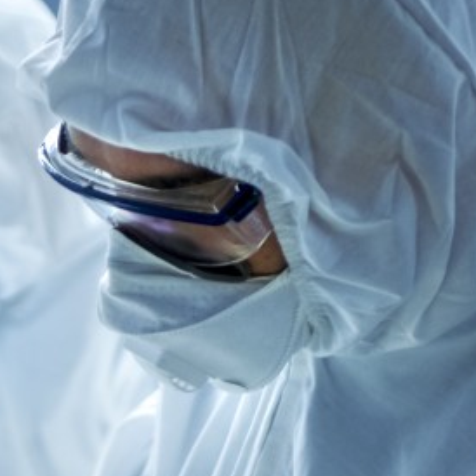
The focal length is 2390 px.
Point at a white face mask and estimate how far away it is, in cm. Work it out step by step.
Position in the image: (198, 320)
Edge pixels: (101, 289), (297, 348)
Size in the image = √((297 − 101)² + (348 − 289)²) = 205 px
True size ≈ 11.6 cm
Depth = focal length × true size ÷ size in the image = 2390 × 11.6 ÷ 205 = 135.2 cm
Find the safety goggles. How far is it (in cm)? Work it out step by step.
Position in the image: (167, 211)
Edge pixels: (40, 164), (263, 242)
Size in the image = √((263 − 40)² + (242 − 164)²) = 236 px
True size ≈ 13.0 cm
Depth = focal length × true size ÷ size in the image = 2390 × 13.0 ÷ 236 = 131.7 cm
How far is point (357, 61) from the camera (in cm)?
126.9
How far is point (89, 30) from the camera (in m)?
1.294
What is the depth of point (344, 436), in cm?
138.3
